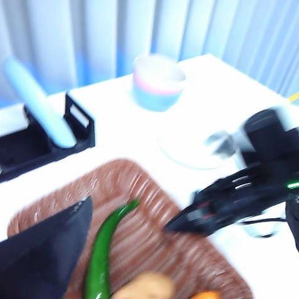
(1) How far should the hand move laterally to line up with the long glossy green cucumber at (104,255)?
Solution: 1 inch to the left
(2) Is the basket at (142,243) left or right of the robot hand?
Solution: left
